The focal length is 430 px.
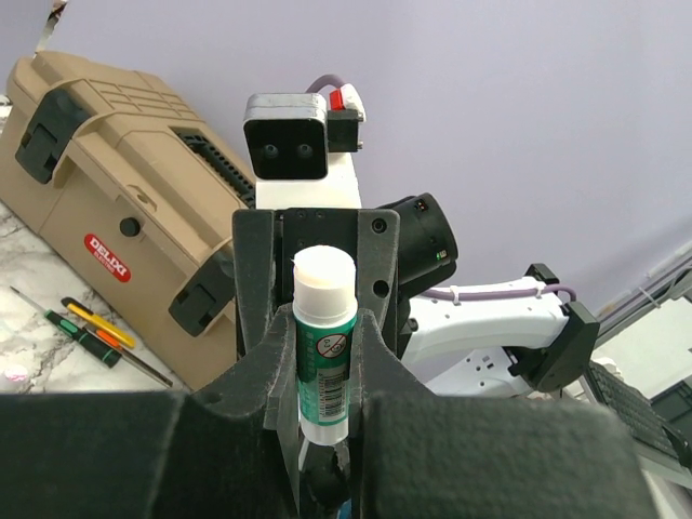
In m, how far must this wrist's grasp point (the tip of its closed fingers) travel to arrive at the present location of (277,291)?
0.067

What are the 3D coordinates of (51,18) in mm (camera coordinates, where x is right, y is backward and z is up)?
(-505, -710, 416)

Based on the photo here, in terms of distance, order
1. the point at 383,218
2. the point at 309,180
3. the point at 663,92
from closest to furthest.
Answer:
the point at 383,218 → the point at 309,180 → the point at 663,92

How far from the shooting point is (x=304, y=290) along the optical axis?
0.117 m

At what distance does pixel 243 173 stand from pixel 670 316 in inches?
108.63

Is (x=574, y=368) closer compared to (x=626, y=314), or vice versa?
(x=574, y=368)

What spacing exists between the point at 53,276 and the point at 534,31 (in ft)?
2.477

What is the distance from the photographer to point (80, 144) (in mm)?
473

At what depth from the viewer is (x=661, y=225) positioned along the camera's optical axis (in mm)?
704

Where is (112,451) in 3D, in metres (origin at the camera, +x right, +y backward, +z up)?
(-0.018, -0.031, -0.014)

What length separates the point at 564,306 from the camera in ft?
1.384

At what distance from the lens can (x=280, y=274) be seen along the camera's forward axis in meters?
0.217

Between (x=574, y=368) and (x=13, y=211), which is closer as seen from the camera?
(x=574, y=368)

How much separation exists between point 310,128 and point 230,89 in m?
0.572

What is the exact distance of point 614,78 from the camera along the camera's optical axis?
63.2 cm

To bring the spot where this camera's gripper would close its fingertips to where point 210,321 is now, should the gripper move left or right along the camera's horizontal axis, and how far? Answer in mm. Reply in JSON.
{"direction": "left", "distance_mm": 156}

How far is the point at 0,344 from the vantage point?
0.444m

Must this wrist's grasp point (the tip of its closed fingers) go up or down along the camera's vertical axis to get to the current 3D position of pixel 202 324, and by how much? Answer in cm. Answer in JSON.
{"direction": "down", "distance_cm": 5.2}

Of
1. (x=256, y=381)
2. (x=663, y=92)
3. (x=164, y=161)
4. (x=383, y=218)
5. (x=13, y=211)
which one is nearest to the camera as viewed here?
(x=256, y=381)

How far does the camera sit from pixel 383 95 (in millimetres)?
680

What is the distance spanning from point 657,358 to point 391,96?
8.946ft

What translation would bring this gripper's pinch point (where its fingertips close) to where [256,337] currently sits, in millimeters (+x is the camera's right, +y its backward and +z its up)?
(-34, -38, -14)

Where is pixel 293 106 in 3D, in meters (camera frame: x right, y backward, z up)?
(-0.028, -0.214, 0.080)

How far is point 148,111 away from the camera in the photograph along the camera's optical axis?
0.557m

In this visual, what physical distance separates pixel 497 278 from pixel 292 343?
718mm

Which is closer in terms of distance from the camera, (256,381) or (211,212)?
(256,381)

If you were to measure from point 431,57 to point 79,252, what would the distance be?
0.580 m
